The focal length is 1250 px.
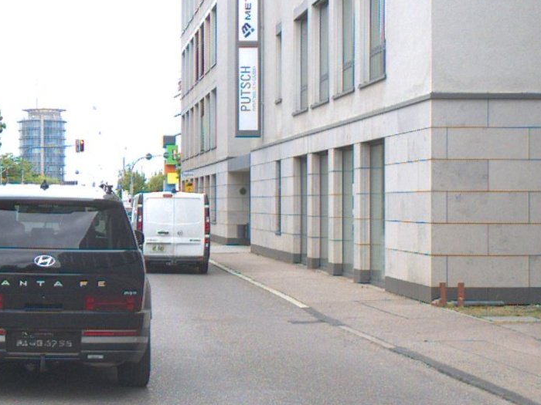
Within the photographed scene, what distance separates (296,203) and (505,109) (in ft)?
44.3

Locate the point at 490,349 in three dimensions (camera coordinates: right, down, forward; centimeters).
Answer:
(250, 162, 1484)

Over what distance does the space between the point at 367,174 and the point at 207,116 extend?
106ft

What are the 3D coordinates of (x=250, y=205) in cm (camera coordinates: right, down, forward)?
(-81, 11, 4945)

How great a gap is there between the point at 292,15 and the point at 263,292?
12382 mm

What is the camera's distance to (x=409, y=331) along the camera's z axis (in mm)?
16973

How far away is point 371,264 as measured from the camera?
26217mm

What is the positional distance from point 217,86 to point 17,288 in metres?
43.7

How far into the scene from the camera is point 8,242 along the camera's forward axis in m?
9.59

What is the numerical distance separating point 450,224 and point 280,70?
55.4 ft

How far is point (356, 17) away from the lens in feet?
87.0

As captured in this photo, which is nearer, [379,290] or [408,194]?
[408,194]

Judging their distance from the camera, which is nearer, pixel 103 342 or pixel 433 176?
pixel 103 342

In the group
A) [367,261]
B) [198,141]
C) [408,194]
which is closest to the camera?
[408,194]

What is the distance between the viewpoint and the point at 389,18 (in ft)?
78.5

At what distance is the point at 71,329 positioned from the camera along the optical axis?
31.2ft

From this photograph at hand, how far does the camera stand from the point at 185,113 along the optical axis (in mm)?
68683

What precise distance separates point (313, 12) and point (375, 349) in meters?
17.4

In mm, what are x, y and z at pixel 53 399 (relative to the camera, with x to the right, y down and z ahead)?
(-1767, 1540, 10097)

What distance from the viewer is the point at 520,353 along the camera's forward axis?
569 inches

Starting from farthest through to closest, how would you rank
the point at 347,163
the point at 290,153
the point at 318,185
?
the point at 290,153, the point at 318,185, the point at 347,163

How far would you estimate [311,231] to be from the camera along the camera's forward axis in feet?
104

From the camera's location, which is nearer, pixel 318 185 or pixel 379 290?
pixel 379 290
